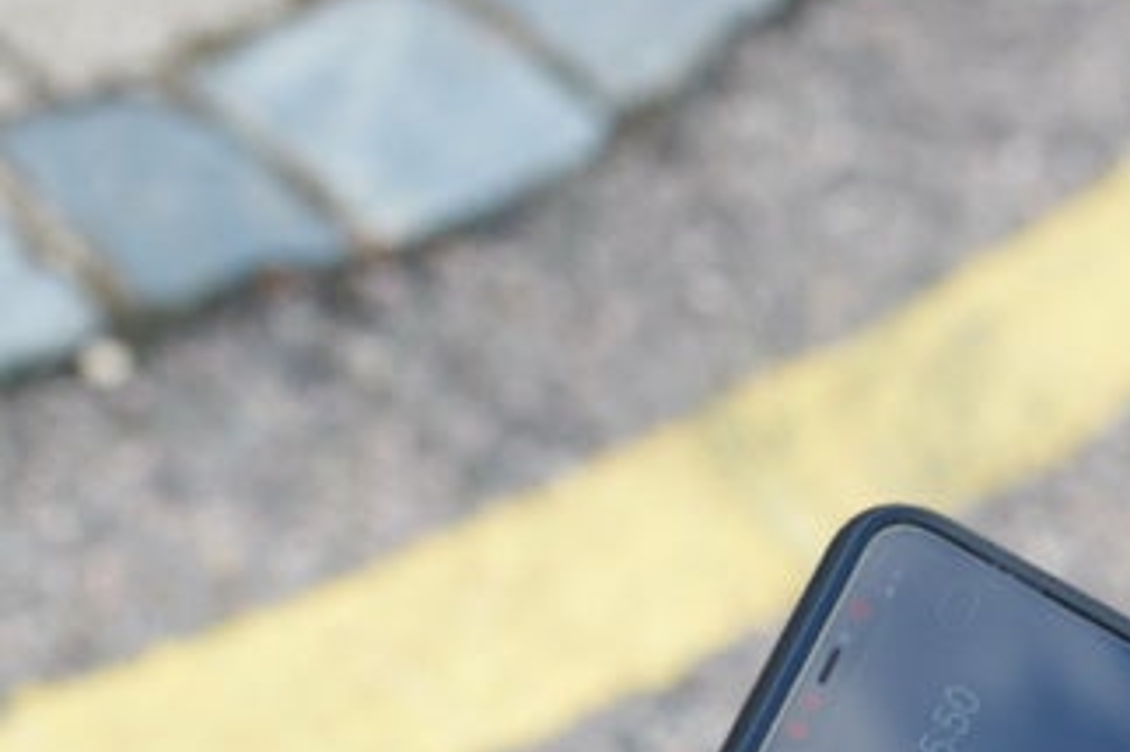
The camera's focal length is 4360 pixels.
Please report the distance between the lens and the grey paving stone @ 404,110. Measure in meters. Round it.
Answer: 1.4
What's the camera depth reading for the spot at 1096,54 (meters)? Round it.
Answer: 1.5
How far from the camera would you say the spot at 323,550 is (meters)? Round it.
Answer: 1.3
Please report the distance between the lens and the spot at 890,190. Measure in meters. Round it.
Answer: 1.4
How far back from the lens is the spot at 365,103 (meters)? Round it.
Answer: 1.4
